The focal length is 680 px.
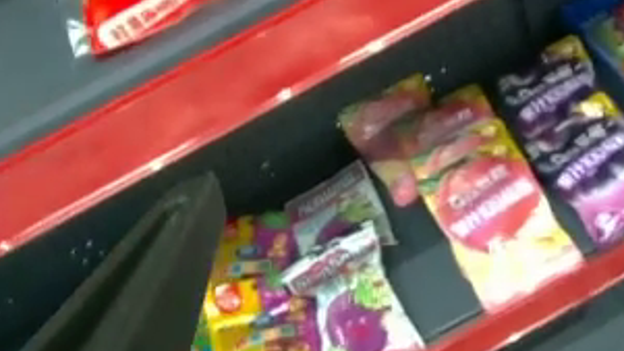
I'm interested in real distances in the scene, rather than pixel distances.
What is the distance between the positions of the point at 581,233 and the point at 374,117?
0.290m

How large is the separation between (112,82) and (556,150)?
0.504 metres

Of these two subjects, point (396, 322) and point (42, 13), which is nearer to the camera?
point (42, 13)

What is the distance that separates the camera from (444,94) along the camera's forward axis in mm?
846

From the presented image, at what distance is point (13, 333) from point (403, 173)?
528 mm

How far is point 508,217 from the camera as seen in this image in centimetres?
68.1

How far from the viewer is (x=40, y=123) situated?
0.371 meters

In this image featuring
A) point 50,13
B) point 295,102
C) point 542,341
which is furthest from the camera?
point 542,341

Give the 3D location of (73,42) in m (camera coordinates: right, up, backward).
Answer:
(-0.124, 0.069, -0.402)

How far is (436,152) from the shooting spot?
76.4cm

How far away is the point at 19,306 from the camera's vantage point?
0.903 metres

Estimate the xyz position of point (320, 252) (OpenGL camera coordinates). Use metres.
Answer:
(0.011, -0.083, -0.740)

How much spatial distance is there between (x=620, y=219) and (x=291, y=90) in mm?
429

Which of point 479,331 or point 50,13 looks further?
point 479,331

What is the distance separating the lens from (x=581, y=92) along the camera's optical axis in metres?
0.744

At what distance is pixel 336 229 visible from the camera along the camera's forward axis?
2.564ft

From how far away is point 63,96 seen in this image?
0.381m

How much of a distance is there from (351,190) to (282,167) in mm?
98

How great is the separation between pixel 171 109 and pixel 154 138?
0.018 meters

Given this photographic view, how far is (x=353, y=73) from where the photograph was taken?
2.631 feet

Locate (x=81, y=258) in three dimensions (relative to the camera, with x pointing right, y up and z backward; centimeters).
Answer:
(-26.9, -10.2, -87.8)

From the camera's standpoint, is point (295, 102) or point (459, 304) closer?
point (459, 304)

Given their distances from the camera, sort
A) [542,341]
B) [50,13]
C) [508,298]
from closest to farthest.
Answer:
[50,13]
[508,298]
[542,341]
